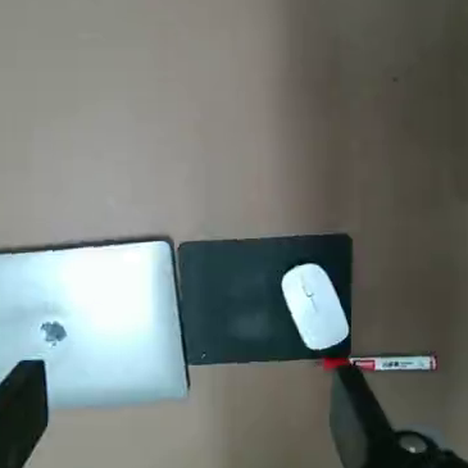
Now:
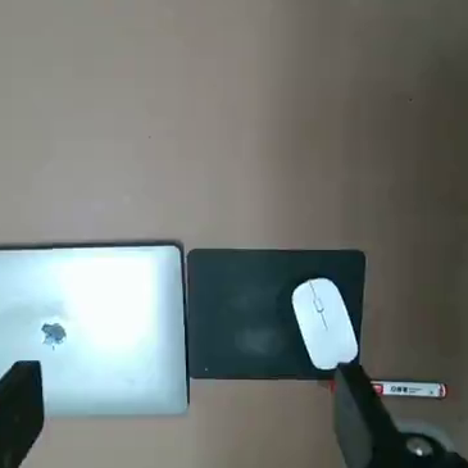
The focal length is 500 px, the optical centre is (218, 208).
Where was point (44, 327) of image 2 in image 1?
[43, 326]
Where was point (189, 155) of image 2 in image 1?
[172, 152]
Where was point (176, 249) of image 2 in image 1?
[166, 244]
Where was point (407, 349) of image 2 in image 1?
[396, 326]
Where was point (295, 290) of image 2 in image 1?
[284, 276]
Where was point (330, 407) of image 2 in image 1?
[325, 384]
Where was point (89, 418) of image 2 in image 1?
[95, 408]
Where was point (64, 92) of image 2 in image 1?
[44, 97]
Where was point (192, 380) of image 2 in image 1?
[191, 366]
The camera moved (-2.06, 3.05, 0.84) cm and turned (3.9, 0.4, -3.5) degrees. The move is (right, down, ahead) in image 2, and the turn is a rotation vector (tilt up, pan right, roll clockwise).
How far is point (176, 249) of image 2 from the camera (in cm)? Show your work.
Same point in image 1: (166, 244)
Lens distortion: small
Corrected for the turn = (166, 244) rotated by (-3.9, -0.4, 3.5) degrees = (159, 275)
Shift in y = 275 - 249 = 26 px
Pixels from centre = 275 - 208 = 67 px
Depth = (focal length * move down - pixels from centre * move ahead) / shift = (500 * 3.05 - 67 * 0.84) / 26 = (1525 - 56.28) / 26 = 1468.72 / 26 = 56.5 cm
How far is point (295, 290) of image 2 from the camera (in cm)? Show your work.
Same point in image 1: (284, 276)
Lens distortion: small
Corrected for the turn = (284, 276) rotated by (-3.9, -0.4, 3.5) degrees = (276, 315)
Shift in y = 315 - 290 = 25 px
Pixels from centre = 315 - 208 = 107 px
Depth = (focal length * move down - pixels from centre * move ahead) / shift = (500 * 3.05 - 107 * 0.84) / 25 = (1525 - 89.88) / 25 = 1435.12 / 25 = 57.4 cm
